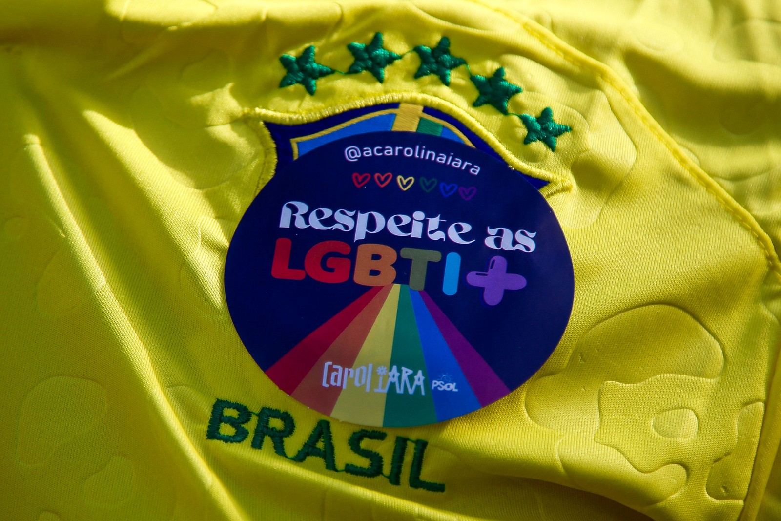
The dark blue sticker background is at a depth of 17.8 centimeters.
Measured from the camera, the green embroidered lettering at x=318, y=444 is 16.9 centimeters away.
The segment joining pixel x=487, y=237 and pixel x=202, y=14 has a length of 7.5 centimeters.
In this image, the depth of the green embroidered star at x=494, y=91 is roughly 18.7 centimeters.
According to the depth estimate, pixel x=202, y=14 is 18.4 centimeters from the camera.
